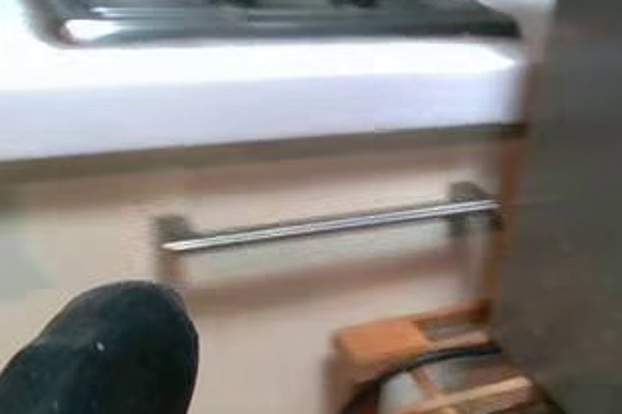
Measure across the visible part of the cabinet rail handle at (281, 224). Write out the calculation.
Physical size ~ 19.3 cm
Edge pixels: (159, 237), (496, 202)
Size in the image = sqrt((496 - 159)**2 + (237 - 202)**2) = 339 px
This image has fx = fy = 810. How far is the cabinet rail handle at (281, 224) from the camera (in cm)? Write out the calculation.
Depth = focal length * physical size / size in the image = 810 * 19.3 / 339 = 46.1 cm
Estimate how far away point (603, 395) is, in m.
0.404
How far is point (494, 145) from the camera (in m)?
0.462
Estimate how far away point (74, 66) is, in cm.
35.9
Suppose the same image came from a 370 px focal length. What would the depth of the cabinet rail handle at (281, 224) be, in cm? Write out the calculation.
Depth = focal length * physical size / size in the image = 370 * 19.3 / 339 = 21.1 cm
